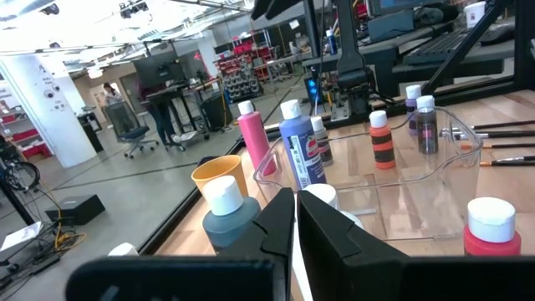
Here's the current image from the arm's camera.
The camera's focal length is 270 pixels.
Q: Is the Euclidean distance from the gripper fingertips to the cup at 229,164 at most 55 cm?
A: Yes.
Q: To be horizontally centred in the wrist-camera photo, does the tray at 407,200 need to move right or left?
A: Left.
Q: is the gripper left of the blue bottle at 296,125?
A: Yes.
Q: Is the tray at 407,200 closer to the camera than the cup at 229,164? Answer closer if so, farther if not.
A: Closer.
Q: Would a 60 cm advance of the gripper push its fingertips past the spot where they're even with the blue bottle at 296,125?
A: Yes.
